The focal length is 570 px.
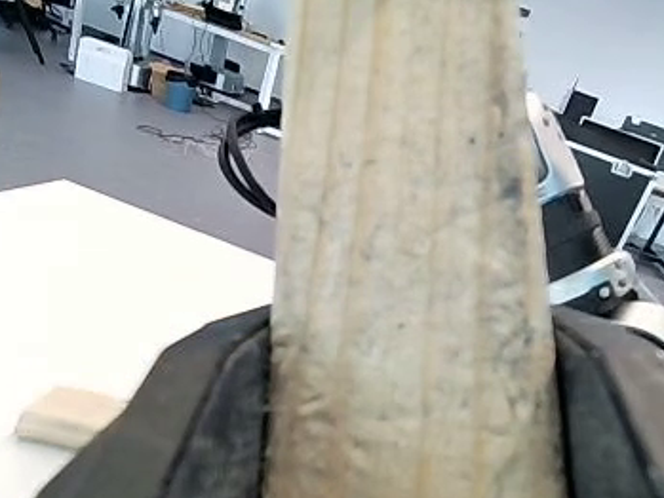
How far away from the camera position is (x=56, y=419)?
0.367 metres

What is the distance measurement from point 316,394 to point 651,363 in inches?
1.75

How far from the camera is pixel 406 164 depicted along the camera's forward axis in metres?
0.088

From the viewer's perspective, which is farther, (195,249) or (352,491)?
(195,249)

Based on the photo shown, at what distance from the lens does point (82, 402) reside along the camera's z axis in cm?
38.1

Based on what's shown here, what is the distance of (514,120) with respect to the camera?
87 mm

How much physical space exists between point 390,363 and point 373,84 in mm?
45

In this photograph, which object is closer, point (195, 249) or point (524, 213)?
point (524, 213)

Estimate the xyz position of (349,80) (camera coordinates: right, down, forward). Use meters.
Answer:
(0.003, -0.027, 0.095)

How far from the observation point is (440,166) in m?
0.087

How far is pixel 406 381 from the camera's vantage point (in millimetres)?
79

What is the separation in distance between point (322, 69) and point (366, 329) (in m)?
0.044

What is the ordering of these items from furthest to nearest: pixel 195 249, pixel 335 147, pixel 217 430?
pixel 195 249, pixel 335 147, pixel 217 430

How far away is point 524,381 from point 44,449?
1.240ft

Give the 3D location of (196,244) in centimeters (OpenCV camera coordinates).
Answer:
(-15.8, -0.5, 70.8)

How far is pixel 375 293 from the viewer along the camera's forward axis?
0.083 meters

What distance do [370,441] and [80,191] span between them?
2.470 feet

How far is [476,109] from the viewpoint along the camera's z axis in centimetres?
8.8

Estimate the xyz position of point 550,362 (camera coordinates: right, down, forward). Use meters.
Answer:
(0.030, 0.016, 0.076)

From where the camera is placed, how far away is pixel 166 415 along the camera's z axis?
66 mm

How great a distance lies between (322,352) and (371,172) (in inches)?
1.13

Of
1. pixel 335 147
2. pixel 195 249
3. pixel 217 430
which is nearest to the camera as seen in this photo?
pixel 217 430
